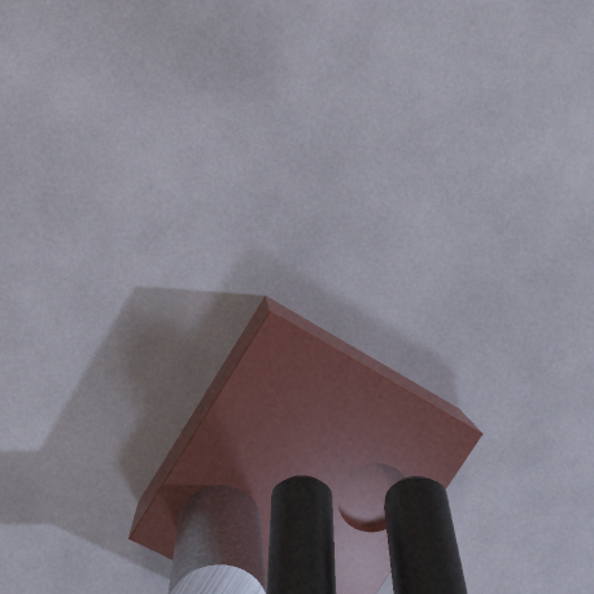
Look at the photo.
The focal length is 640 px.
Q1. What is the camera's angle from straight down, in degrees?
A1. 13 deg

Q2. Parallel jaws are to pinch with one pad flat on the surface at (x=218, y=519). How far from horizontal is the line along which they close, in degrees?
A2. 0 deg

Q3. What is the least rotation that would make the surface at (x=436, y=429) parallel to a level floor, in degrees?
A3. 0 deg

